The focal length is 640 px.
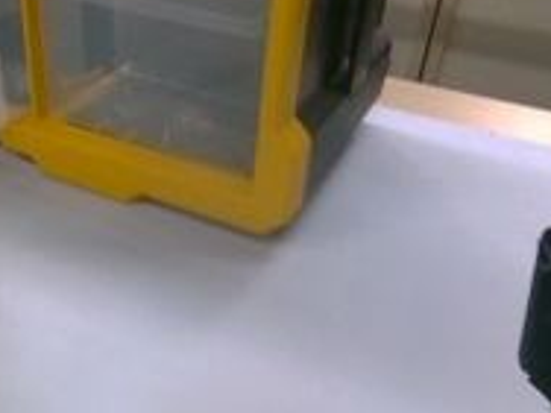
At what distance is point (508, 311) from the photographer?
0.26 metres

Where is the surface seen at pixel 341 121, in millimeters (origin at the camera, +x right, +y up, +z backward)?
(29, 39, -302)

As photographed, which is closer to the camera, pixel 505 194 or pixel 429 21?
pixel 505 194

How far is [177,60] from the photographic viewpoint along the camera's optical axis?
25.8 cm

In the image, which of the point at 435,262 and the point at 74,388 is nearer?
the point at 74,388

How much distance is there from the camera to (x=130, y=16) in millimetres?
258

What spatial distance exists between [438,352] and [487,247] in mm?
74

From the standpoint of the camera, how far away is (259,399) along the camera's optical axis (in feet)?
0.68

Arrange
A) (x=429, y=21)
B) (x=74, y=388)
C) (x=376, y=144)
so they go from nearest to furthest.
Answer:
(x=74, y=388) → (x=376, y=144) → (x=429, y=21)

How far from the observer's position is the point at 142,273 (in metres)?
0.25

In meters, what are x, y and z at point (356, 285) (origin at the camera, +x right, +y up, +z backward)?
(0.031, -0.031, -0.260)

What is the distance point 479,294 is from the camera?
0.868 ft

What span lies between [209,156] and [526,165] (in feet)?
0.58

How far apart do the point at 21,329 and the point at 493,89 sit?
1.44m

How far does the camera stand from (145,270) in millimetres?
253

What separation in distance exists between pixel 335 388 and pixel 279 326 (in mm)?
32

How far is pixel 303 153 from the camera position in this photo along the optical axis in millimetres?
251

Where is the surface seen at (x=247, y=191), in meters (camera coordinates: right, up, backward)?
(-0.012, 0.006, -0.264)

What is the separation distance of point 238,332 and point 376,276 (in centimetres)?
6.6

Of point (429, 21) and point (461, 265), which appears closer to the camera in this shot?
point (461, 265)

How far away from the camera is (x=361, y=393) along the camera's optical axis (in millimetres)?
216

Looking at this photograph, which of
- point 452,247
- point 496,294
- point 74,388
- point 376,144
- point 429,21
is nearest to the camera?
point 74,388

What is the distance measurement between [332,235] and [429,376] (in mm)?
81
